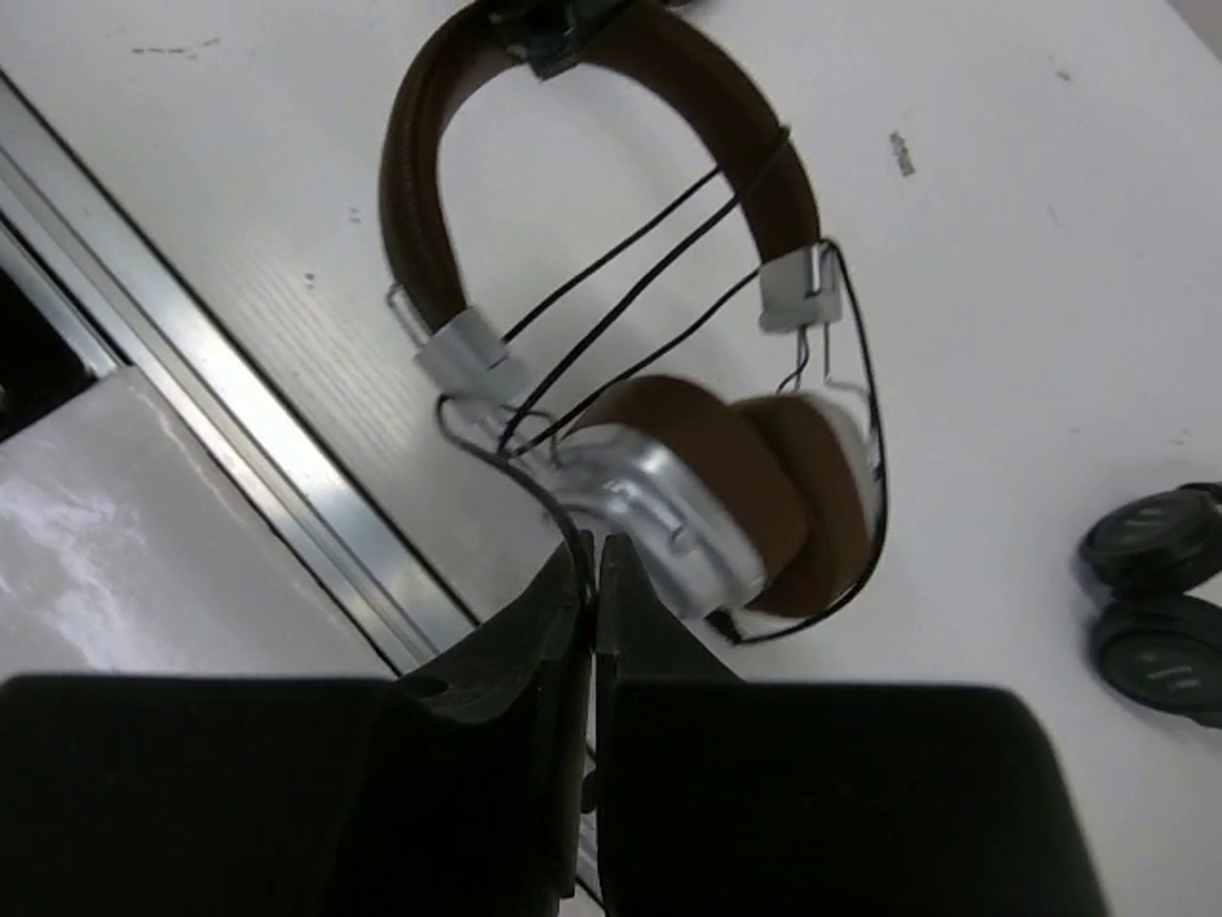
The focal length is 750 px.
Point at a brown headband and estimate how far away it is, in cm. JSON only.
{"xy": [646, 42], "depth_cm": 23.6}
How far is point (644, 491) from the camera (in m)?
0.206
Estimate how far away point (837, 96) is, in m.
0.475
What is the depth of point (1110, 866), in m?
0.405
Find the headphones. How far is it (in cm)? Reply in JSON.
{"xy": [1156, 549], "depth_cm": 39.2}
